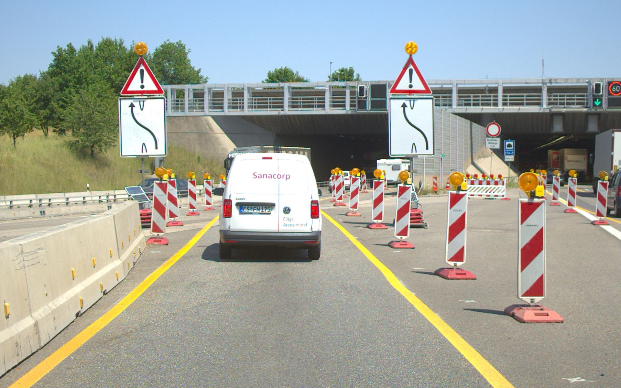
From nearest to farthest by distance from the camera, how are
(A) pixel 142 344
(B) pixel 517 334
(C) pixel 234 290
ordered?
(A) pixel 142 344 → (B) pixel 517 334 → (C) pixel 234 290

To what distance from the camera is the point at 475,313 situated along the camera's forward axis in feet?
40.8

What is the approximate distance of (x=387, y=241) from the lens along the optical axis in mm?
24435

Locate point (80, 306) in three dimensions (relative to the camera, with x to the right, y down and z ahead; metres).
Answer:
(-2.28, 1.15, 11.06)

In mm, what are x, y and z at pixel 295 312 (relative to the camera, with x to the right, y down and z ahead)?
(-142, 1345, 12263)

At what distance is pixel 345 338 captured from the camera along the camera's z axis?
10.4 meters

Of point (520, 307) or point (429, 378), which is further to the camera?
point (520, 307)

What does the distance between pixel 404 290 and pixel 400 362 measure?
5.35 meters

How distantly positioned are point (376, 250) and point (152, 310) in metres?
9.87

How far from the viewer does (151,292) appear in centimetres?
1400

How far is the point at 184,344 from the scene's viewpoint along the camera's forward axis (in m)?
9.94

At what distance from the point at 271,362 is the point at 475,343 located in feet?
7.14

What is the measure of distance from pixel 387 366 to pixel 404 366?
0.15 metres

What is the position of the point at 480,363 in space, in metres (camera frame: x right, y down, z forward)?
(1.41, 1.41, 9.10)

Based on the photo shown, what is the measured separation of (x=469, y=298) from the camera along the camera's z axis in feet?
45.4

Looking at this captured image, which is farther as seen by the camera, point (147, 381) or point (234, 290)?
point (234, 290)

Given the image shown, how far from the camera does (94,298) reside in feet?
39.4

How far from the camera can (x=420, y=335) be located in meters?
10.6

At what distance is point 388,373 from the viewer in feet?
28.2

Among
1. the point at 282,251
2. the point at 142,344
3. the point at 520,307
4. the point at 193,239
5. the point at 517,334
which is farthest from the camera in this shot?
the point at 193,239

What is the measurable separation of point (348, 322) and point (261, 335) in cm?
137

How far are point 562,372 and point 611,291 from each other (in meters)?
6.47

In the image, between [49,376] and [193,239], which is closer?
[49,376]
